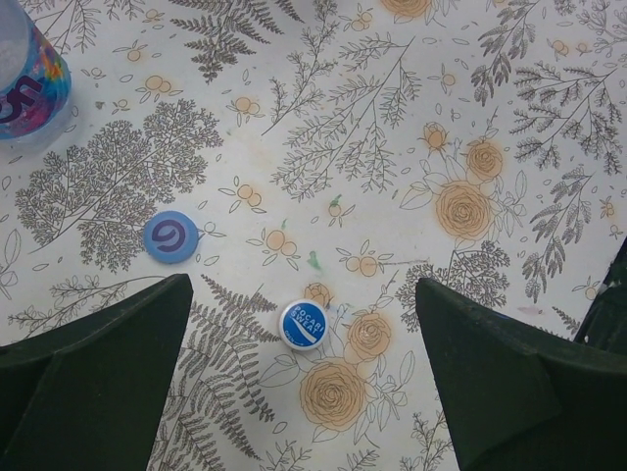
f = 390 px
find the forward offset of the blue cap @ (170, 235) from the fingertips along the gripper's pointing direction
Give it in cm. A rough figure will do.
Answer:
Something like 6 centimetres.
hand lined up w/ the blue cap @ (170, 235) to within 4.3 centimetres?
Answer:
No
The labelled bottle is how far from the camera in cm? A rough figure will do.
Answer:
About 19 centimetres from the camera.
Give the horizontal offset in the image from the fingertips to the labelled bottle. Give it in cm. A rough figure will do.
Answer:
Estimate: 13 centimetres to the left.
